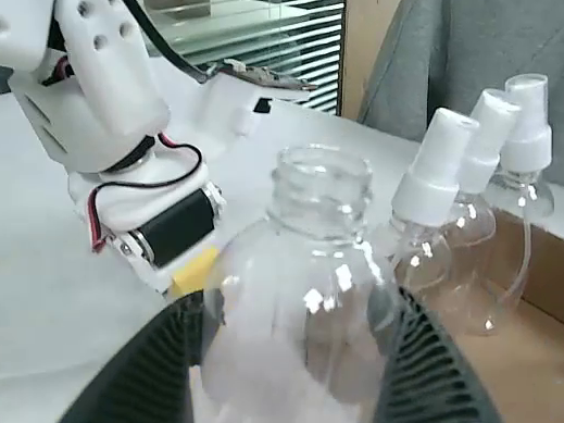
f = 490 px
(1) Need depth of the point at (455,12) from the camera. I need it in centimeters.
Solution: Approximately 44.2cm.
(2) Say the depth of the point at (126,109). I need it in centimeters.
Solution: It's roughly 20.5cm from the lens.
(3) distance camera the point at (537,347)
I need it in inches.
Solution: Somewhere near 11.2in.
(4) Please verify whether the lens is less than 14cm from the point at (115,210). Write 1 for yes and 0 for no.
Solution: 0
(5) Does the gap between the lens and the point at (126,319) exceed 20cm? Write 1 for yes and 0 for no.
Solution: 1
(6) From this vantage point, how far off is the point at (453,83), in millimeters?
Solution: About 472mm from the camera.
